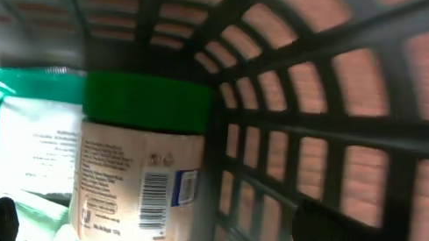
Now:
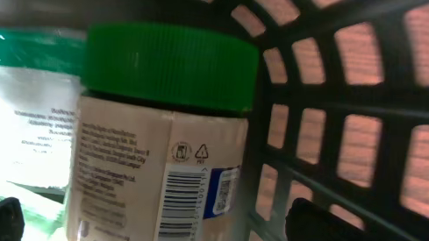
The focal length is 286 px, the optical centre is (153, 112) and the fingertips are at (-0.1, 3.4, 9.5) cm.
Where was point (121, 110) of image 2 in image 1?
[112, 131]
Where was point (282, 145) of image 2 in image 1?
[236, 155]
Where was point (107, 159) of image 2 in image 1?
[103, 165]
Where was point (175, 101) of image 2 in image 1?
[151, 125]
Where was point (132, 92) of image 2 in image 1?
[120, 119]
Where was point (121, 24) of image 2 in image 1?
[111, 73]
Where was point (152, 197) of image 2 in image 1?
[134, 190]
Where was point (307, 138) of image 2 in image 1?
[251, 149]
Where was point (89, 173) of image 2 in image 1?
[90, 176]
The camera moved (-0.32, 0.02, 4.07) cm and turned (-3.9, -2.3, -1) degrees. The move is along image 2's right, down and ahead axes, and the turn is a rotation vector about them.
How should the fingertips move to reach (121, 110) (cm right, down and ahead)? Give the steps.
Same point in image 1: (112, 131)
Lens distortion: small
Corrected for the turn = (112, 131) rotated by (3.9, 2.3, 1) degrees = (124, 111)
Shift in x = 124 - 121 = 3 px, too small to triangulate
Depth ~ 8.3 cm
Right of the camera = (x - centre x) * depth / focal length = (121 - 153) * 8.3 / 286 = -0.9 cm
Down from the camera = (y - centre y) * depth / focal length = (110 - 112) * 8.3 / 286 = -0.1 cm
From the fingertips = (right, down, depth) - fingertips = (-0.9, -0.1, 8.3) - (-0.1, 3.4, 9.5) = (-0.8, -3.5, -1.2) cm
Between the fingers? no
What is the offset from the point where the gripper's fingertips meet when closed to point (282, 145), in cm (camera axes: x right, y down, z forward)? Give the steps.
Same point in image 1: (236, 155)
Lens distortion: small
Corrected for the turn = (236, 155) rotated by (3.9, 2.3, 1) degrees = (247, 137)
Shift in x = 247 - 282 = -35 px
Pixels from centre = 247 - 153 = 94 px
Depth = (focal length * move right - pixels from centre * move ahead) / shift = (286 * (-0.32) - 94 * 4.07) / (-35) = (-91.52 - 382.58) / (-35) = -474.1 / (-35) = 13.5 cm
Right of the camera = (x - centre x) * depth / focal length = (282 - 153) * 13.5 / 286 = 6.1 cm
Down from the camera = (y - centre y) * depth / focal length = (145 - 112) * 13.5 / 286 = 1.6 cm
From the fingertips = (right, down, depth) - fingertips = (6.1, 1.6, 13.5) - (-0.1, 3.4, 9.5) = (6.2, -1.8, 4.0) cm
Between the fingers? no
